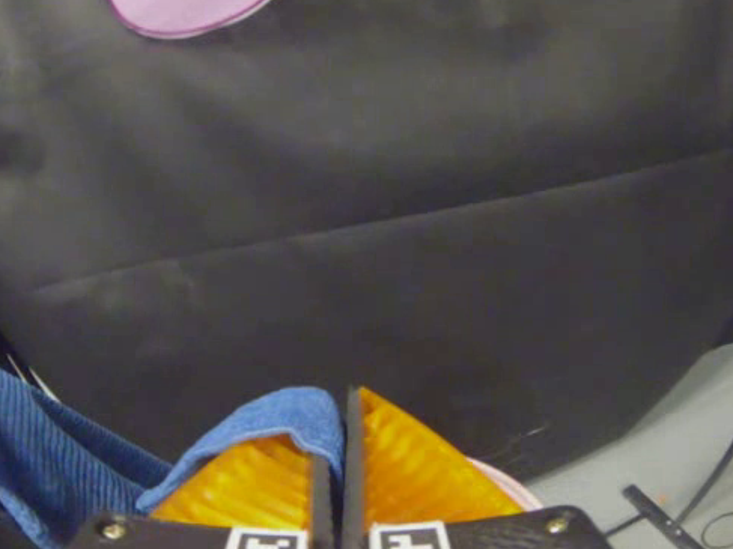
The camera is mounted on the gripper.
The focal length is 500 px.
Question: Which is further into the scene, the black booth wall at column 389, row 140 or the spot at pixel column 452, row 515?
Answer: The black booth wall at column 389, row 140 lies farther out.

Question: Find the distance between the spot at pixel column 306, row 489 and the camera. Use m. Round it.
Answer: Its depth is about 0.09 m.

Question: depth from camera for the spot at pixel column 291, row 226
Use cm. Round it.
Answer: About 54 cm from the camera.

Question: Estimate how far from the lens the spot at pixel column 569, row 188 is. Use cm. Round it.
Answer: The camera is 53 cm from the spot at pixel column 569, row 188.

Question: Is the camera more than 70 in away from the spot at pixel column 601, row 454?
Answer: Nope

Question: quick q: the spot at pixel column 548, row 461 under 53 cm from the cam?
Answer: Nope

